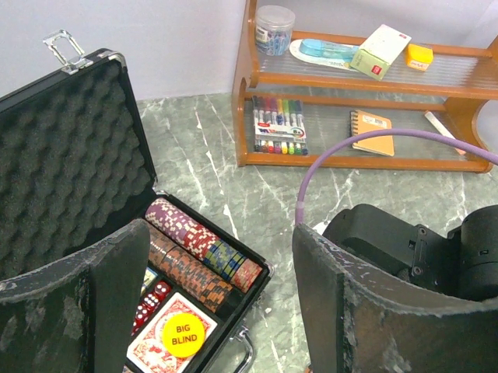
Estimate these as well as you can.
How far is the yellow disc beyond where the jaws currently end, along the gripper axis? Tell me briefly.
0.03 meters more.
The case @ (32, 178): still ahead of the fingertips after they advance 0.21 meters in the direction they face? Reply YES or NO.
NO
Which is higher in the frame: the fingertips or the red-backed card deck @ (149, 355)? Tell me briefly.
The fingertips are higher in the frame.
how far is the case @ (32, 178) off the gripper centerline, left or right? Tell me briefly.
0.20 meters left or so.
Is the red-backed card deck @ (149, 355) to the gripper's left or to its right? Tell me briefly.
Pretty sure it's left.
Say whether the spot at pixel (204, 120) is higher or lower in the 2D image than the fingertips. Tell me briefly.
In the 2D image, the spot at pixel (204, 120) appears higher than the fingertips.
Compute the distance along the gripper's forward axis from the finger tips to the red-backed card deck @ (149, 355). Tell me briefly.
Still 0.01 meters.
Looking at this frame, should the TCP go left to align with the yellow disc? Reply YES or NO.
YES
